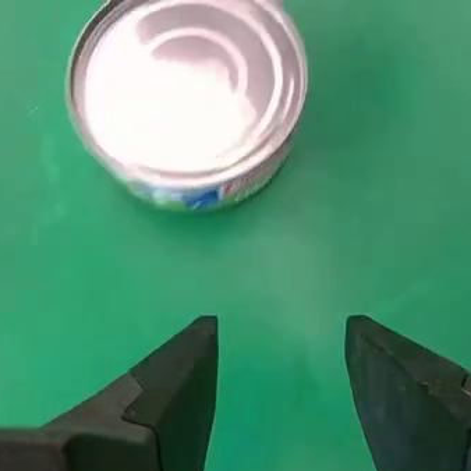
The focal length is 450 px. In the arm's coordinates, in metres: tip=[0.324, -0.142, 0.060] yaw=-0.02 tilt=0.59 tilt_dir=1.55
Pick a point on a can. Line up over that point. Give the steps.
Can: at (186, 101)
Going straight down, the gripper lands at: (269, 345)
Offset right in the picture ≈ -0.029 m
Offset up in the picture ≈ 0.079 m
Picture right, in the arm's axes = (cos(yaw), sin(yaw)) = (cos(-0.02), sin(-0.02)) = (1.000, -0.020)
Picture up, in the arm's axes = (-sin(yaw), cos(yaw)) = (0.020, 1.000)
Move = offset right * picture right + offset up * picture up = -0.029 * (1.000, -0.020) + 0.079 * (0.020, 1.000) = (-0.027, 0.080) m
New position = tip + move = (0.324, -0.142) + (-0.027, 0.080) = (0.297, -0.062) m
Distance to move = sqrt((-0.027)^2 + 0.080^2) = 0.084 m
Lined up to begin with (within 0.02 m)? 0.084 >= 0.02, so no
